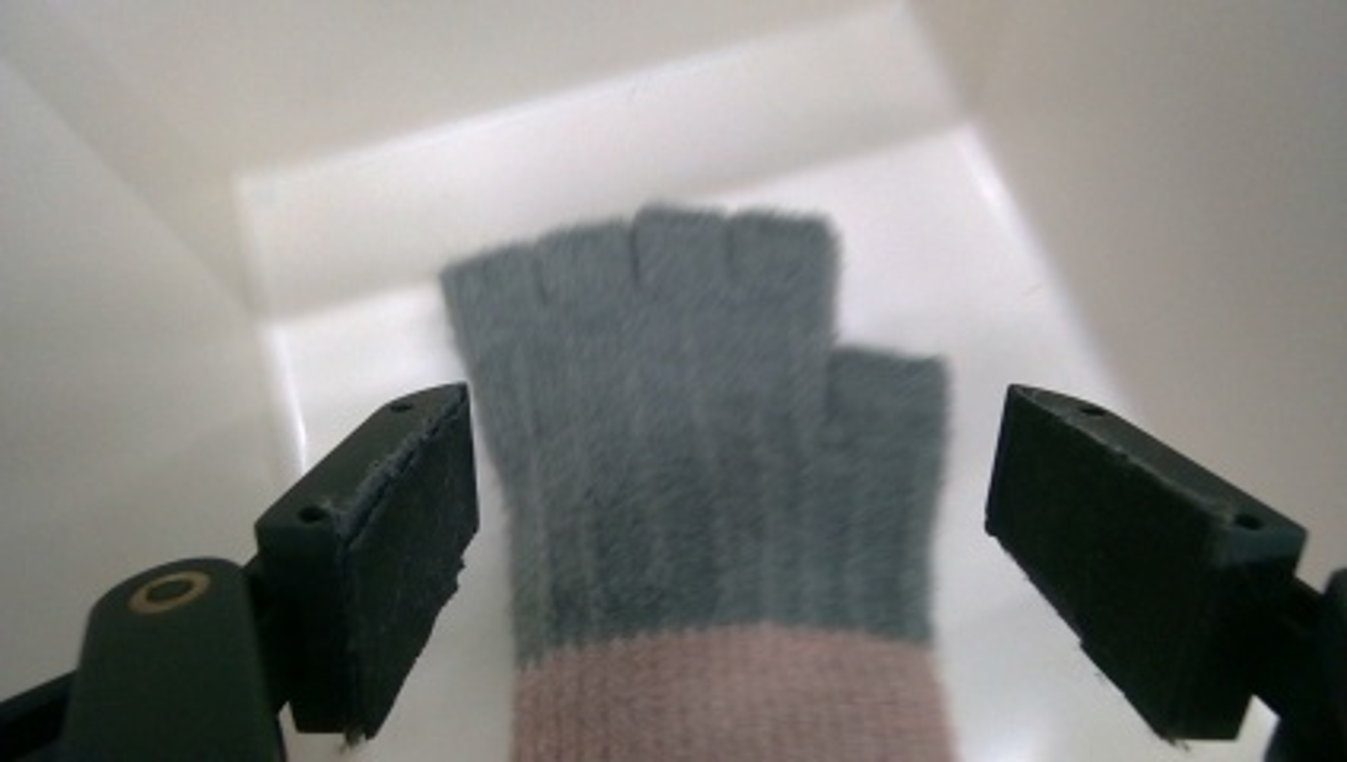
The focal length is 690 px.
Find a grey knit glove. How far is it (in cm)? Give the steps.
Location: (700, 461)
Endpoints: (502, 486), (940, 482)
Size in the image = √((940 - 502)² + (486 - 482)²) = 438 px
Actual size ≈ 11.0 cm
Distance = focal length × actual size / size in the image = 690 × 11.0 / 438 = 17.3 cm
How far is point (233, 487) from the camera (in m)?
0.155
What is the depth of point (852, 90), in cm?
20.5
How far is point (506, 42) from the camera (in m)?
0.192
